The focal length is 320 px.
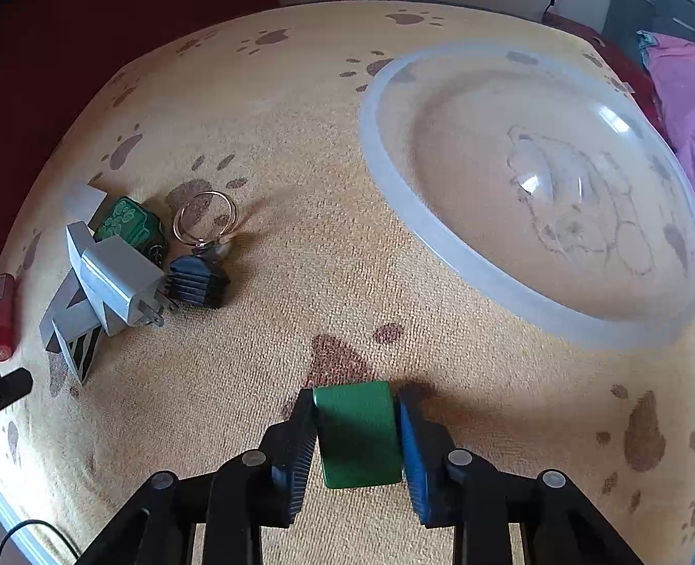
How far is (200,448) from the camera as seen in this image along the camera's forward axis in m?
0.12

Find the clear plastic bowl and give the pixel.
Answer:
(465,258)

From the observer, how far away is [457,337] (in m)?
0.13

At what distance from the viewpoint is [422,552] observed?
0.10 m

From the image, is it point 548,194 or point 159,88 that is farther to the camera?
point 159,88

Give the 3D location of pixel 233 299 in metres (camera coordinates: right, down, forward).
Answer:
(-0.056, 0.008, 0.150)

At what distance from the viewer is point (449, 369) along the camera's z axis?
125 mm

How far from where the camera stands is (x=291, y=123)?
7.66 inches

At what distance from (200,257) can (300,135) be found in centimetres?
10.3

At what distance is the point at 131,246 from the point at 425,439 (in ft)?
0.53

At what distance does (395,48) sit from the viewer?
0.23 m

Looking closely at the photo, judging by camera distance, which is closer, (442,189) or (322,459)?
(322,459)

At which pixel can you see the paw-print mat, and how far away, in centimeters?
[306,160], 17.8 centimeters

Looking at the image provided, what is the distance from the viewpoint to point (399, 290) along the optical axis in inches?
5.53

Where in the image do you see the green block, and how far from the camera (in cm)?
(358,431), 10.4 cm

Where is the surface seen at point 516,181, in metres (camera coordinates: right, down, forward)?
(0.095, -0.060, 0.157)

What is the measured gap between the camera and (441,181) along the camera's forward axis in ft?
0.53

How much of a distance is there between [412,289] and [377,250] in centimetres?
2.6

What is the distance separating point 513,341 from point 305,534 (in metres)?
0.13

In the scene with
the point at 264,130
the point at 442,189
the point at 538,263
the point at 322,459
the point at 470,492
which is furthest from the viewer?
the point at 264,130
